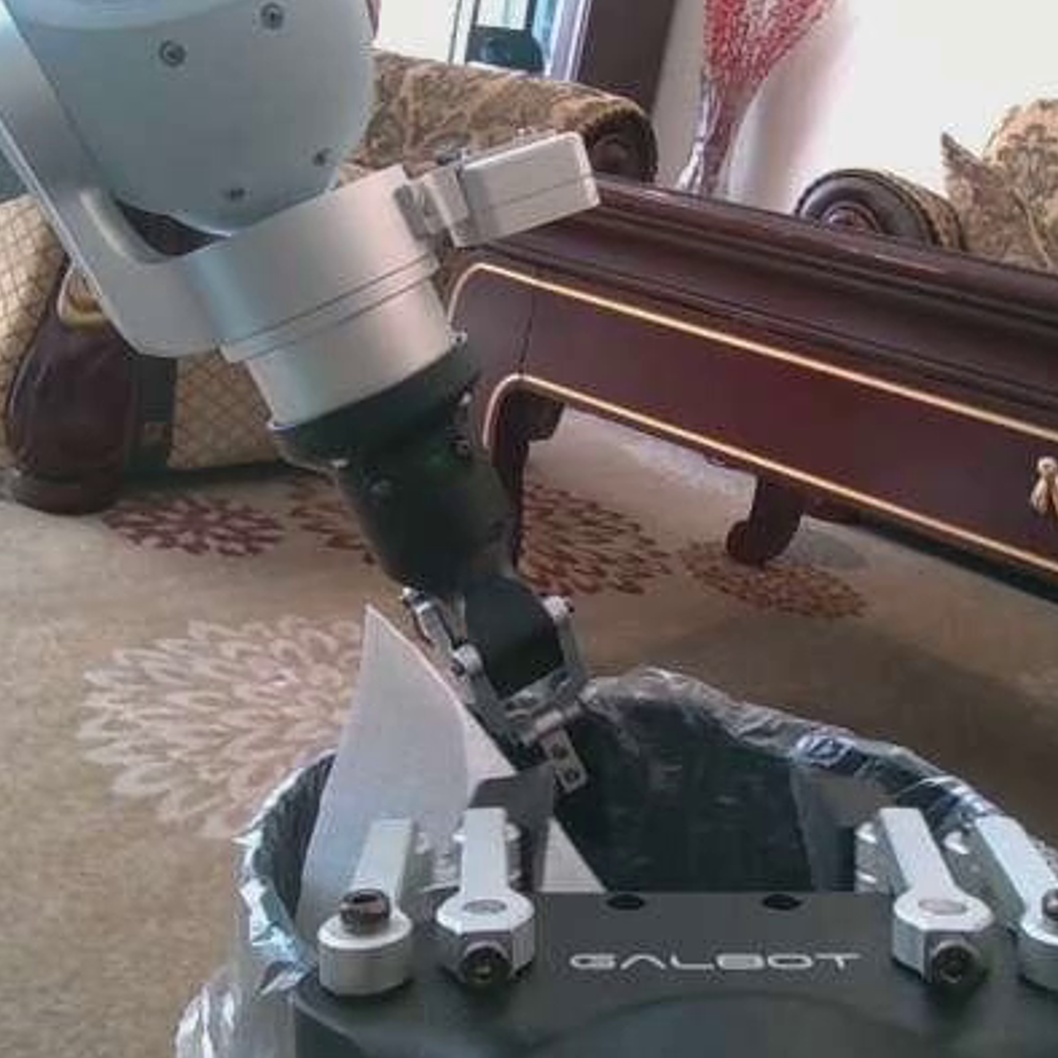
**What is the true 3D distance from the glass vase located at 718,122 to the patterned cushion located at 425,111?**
52.4 inches.

